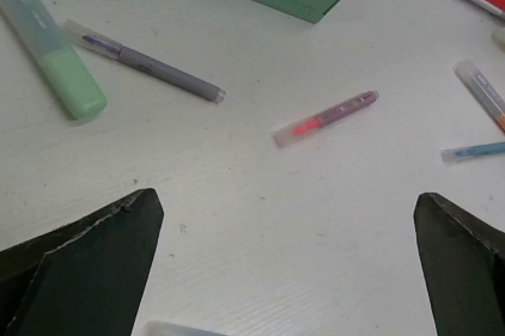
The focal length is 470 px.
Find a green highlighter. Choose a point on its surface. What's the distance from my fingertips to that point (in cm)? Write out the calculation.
Where the fingertips would meet: pixel (285, 202), depth ~ 14.9 cm
Green highlighter: pixel (62, 66), depth ~ 30.1 cm
Ahead = object depth - fingertip depth = 30.1 - 14.9 = 15.2 cm
Right of the fingertips ~ -14.9 cm
Down from the fingertips ~ -7.0 cm
Straight-line distance = sqrt(ahead**2 + right**2 + down**2) = sqrt(15.2**2 + (-14.9)**2 + (-7.0)**2) = 22.4 cm
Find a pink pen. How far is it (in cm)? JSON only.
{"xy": [317, 121], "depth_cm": 40.0}
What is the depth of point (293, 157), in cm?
38.7
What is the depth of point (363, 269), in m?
0.387
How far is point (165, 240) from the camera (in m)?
0.315
